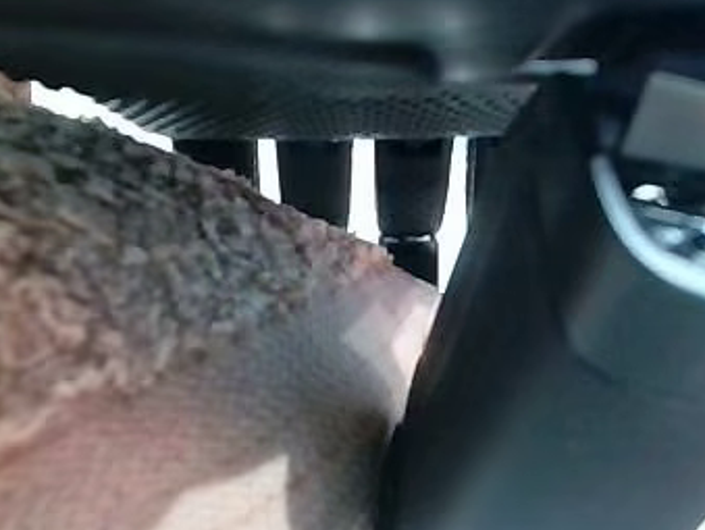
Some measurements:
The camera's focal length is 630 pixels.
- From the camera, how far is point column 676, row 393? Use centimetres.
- Roughly 5.3 cm
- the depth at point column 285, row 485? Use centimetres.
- Roughly 7.2 cm
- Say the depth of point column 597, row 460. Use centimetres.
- Roughly 6.0 cm
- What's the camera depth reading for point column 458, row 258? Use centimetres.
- Roughly 6.9 cm
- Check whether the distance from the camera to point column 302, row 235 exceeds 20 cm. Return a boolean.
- False
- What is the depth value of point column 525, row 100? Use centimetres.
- Roughly 6.6 cm
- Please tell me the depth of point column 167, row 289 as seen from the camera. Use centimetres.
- Roughly 6.7 cm
